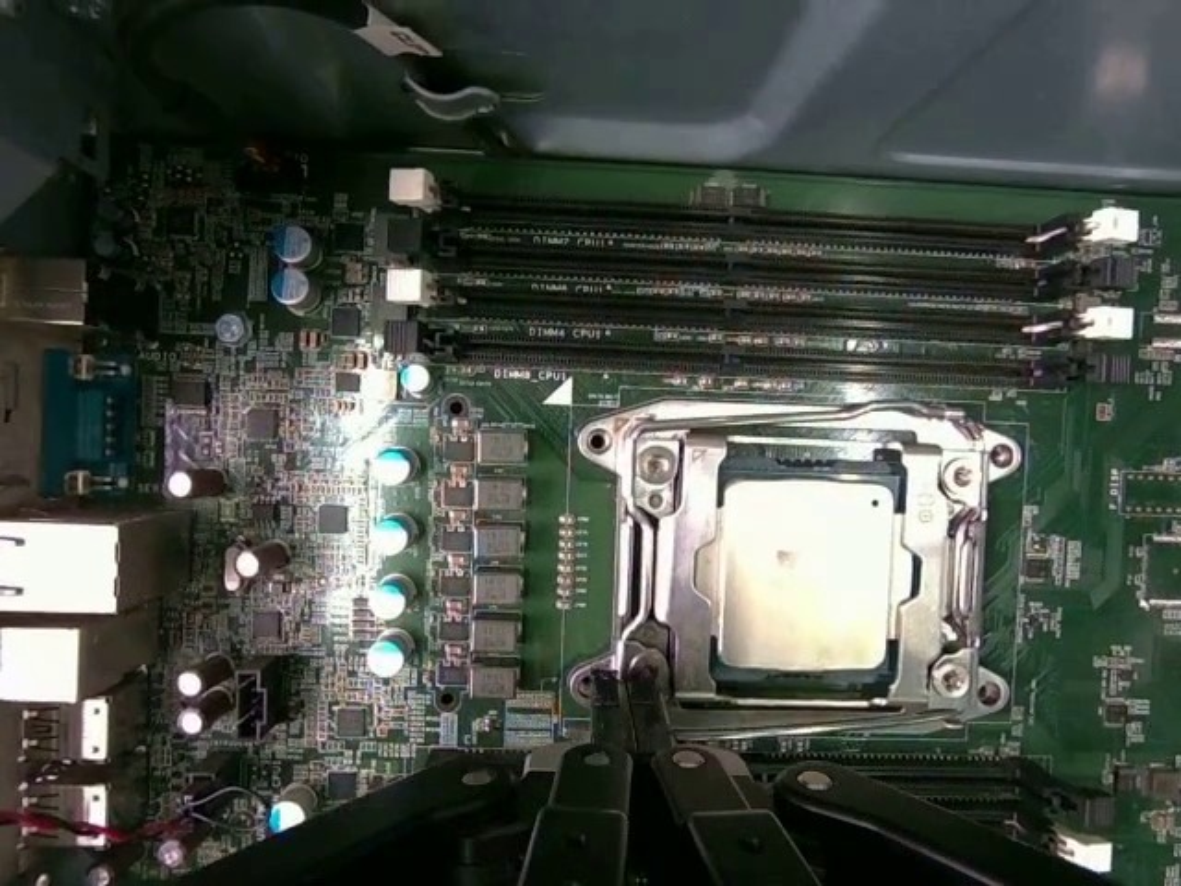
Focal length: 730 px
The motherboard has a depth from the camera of 15.6 cm.
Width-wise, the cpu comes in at 3.9 cm.
